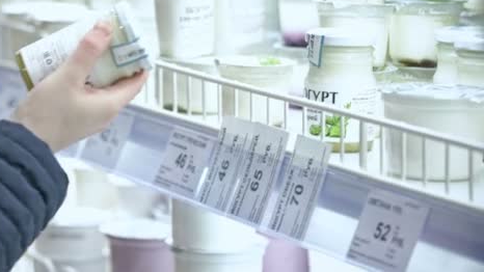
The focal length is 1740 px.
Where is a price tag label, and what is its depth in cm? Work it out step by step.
Location: (300, 188)
Edges: (286, 235), (315, 140)
Size in the image = √((315 - 286)² + (235 - 140)²) = 99 px
Real size ≈ 9.2 cm
Distance from the camera = focal length × real size / size in the image = 1740 × 9.2 / 99 = 161.7 cm
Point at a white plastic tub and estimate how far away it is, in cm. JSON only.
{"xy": [239, 5], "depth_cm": 199.5}
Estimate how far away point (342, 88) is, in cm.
168.6
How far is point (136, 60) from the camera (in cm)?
164.9
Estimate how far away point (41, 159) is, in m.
1.571
